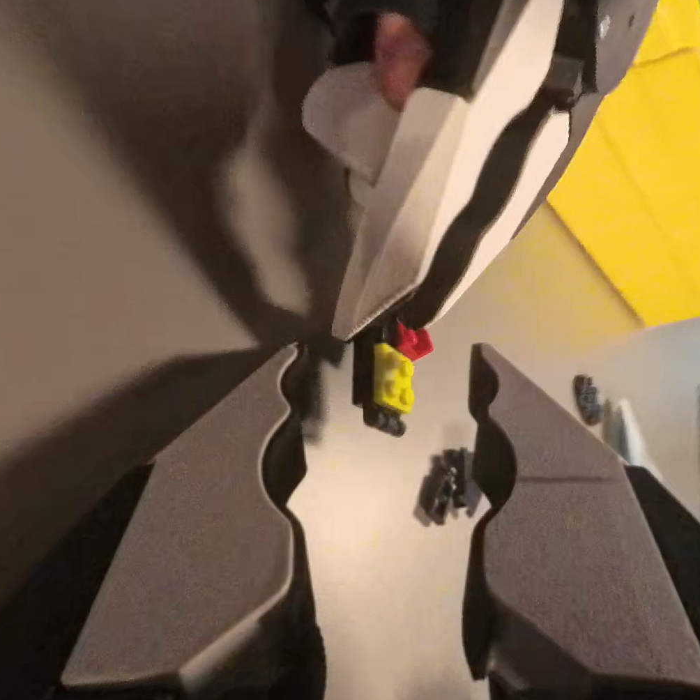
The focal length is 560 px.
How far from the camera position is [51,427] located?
0.359 feet

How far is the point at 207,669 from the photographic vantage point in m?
0.063

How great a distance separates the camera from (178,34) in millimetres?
165

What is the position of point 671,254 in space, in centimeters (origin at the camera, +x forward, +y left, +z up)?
(39.1, -23.2, 6.5)

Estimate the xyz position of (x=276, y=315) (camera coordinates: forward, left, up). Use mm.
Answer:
(161, 19, 8)

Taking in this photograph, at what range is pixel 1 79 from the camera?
0.408 feet

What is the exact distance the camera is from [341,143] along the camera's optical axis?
16.0cm

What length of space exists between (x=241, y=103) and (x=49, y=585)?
14.4 cm

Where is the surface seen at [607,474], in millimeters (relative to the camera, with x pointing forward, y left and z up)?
(87, -43, -21)

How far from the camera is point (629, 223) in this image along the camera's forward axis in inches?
14.49

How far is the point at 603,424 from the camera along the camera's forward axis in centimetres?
34.2

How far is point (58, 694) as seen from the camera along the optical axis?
0.061 m

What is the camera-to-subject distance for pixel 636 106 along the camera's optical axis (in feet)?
0.939
